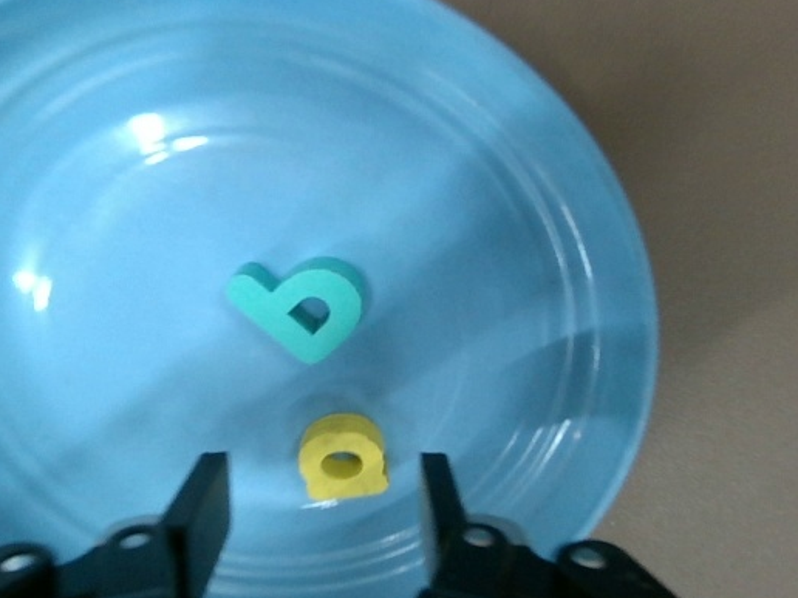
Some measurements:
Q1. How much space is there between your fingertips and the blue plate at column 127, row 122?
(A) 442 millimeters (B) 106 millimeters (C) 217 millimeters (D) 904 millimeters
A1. (B)

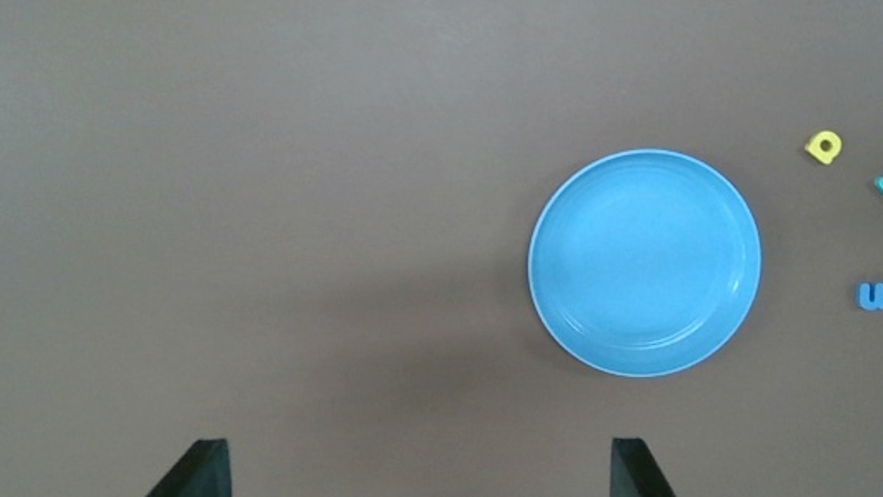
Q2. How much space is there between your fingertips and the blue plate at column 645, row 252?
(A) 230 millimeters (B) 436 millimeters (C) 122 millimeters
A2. (B)

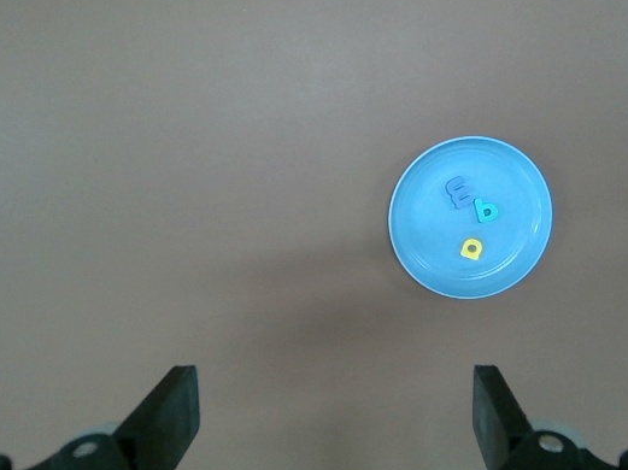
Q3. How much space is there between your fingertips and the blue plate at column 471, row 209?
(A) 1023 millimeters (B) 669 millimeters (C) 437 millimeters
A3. (C)

